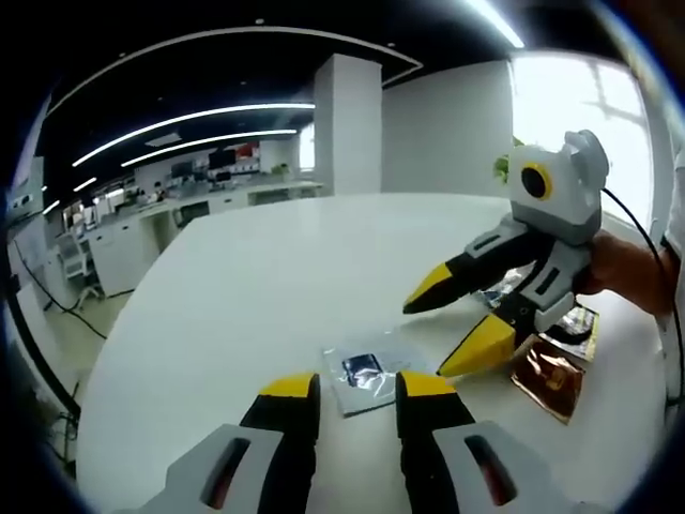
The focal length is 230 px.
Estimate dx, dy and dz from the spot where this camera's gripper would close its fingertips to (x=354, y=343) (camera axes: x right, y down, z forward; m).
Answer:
(0.004, 0.001, 0.029)

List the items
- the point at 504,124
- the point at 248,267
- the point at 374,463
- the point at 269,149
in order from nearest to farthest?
the point at 374,463
the point at 248,267
the point at 504,124
the point at 269,149

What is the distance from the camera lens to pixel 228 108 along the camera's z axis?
9.921 feet

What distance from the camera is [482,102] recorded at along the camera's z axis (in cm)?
175.6

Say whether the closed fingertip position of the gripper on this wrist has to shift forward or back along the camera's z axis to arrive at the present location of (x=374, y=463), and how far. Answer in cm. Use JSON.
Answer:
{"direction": "back", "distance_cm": 4.9}

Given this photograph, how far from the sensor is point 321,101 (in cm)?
233.5

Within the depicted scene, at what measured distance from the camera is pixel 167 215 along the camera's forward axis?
79.95 inches

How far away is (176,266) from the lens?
0.261 metres

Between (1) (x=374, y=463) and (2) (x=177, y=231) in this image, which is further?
(2) (x=177, y=231)

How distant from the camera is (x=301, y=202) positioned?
0.786 meters

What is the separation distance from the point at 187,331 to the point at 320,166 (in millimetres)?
2953

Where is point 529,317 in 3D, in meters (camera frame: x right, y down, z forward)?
(0.099, 0.027, 0.097)

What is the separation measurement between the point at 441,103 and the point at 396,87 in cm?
92.7

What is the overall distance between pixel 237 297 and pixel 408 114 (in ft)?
11.433

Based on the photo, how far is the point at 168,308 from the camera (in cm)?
17.0

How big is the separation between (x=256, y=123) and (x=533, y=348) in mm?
5680

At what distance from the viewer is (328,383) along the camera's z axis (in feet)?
0.398

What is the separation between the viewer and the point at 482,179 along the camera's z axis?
214.8cm

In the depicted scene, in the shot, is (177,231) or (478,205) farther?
(177,231)

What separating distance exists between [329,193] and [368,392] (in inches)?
110.10

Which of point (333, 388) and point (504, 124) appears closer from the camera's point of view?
point (333, 388)

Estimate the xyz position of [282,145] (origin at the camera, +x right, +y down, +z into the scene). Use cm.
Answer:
(-167.8, -293.6, 459.3)

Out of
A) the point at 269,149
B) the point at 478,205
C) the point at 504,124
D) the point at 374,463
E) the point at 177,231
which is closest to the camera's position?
the point at 374,463

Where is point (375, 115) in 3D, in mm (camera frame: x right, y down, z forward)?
(281, -1976, 2411)

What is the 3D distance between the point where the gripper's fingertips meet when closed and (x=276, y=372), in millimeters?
46

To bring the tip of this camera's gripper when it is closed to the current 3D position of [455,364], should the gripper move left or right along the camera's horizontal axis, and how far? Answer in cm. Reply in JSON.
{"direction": "right", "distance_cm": 5.9}

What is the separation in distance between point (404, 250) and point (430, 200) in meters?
0.613
